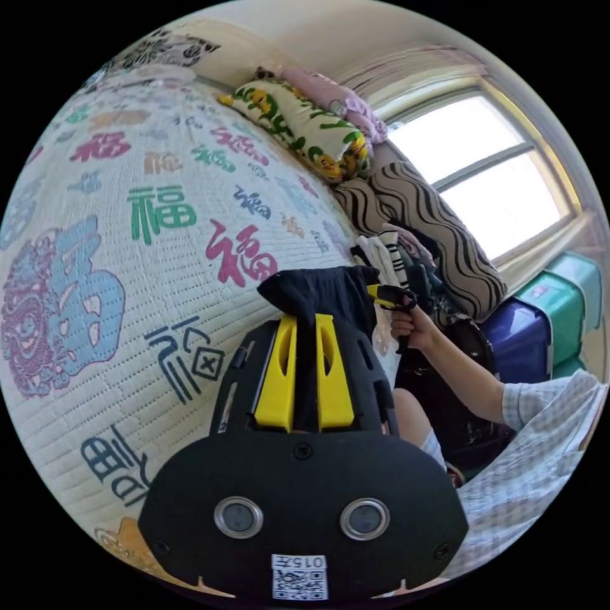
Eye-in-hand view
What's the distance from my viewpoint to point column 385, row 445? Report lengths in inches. 1.8 in
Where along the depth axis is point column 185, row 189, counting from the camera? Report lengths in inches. 8.2 in
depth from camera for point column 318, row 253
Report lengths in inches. 17.2 in
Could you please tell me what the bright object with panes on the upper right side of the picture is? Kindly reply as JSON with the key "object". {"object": "window"}
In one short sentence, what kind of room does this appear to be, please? It appears to be a bedroom.
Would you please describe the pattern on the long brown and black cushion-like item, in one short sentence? It has a pattern of wavy stripes.
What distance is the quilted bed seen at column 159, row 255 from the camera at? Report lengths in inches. 6.3 in
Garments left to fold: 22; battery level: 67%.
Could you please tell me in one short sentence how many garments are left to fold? There are 22 garments left to fold.
